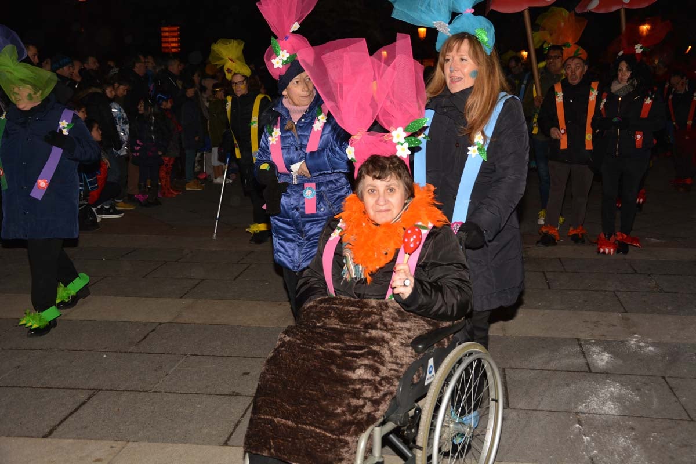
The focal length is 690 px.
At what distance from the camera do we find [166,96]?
10.6m

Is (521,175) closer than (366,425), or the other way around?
(366,425)

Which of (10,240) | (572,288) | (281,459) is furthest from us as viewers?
(10,240)

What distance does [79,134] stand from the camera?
496cm

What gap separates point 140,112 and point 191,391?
6709mm

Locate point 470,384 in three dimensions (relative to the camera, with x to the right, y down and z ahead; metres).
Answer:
(0.57, 0.71, 3.20)

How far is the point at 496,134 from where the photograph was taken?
10.7 feet

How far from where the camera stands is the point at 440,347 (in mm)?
2873

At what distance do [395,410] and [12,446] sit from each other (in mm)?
2151

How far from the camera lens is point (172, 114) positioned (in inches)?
425

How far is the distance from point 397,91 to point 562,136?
4335 millimetres

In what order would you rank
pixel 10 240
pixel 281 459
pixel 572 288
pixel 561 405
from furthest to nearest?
1. pixel 10 240
2. pixel 572 288
3. pixel 561 405
4. pixel 281 459

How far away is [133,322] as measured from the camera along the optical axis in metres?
5.25

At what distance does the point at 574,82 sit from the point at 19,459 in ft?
19.0

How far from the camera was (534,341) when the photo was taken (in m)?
4.70

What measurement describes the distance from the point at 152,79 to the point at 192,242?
14.6 ft

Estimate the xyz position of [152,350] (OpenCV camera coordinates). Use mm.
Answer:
(-1339, 814, 4703)

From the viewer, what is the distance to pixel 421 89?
10.1 ft

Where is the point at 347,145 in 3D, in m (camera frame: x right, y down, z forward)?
(0.00, -0.51, 4.02)

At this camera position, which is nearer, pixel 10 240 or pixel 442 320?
pixel 442 320

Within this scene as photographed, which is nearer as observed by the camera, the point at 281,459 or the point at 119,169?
the point at 281,459

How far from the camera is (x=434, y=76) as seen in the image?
11.4ft

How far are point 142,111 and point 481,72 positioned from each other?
24.9ft
